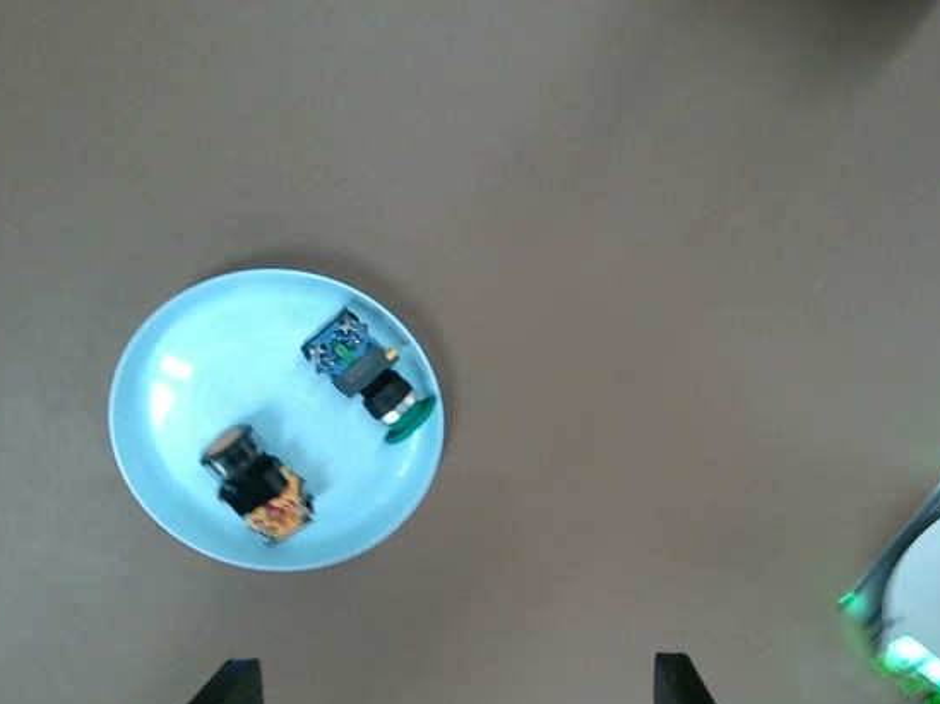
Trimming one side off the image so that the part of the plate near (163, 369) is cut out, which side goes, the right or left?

left

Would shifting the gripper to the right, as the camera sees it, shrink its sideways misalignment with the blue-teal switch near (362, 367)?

no

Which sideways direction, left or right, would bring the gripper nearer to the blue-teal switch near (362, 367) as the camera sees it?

left

